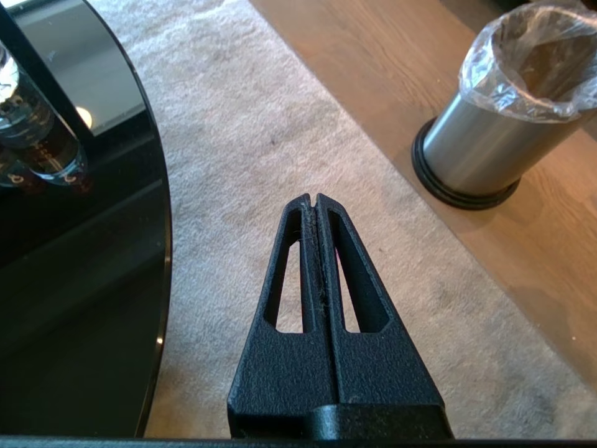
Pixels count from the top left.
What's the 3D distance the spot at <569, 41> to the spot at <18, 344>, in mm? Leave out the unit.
834
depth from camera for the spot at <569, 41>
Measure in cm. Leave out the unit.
66.7
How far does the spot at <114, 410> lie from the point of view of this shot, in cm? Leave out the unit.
27.7
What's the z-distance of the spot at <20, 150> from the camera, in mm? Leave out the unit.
358
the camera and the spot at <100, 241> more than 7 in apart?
yes
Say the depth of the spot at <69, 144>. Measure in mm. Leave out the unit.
354
